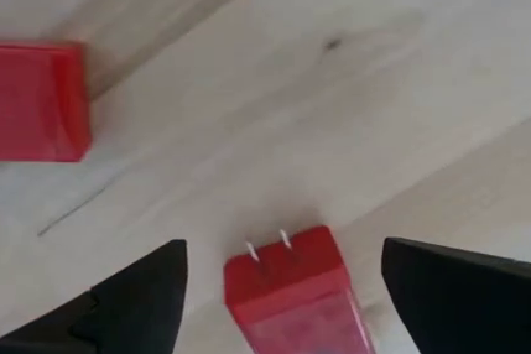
the red plug-shaped block alignment move from the gripper axis (inches) = right by 0.2, down by 1.4
the red plug-shaped block depth value (inches) = 5.7
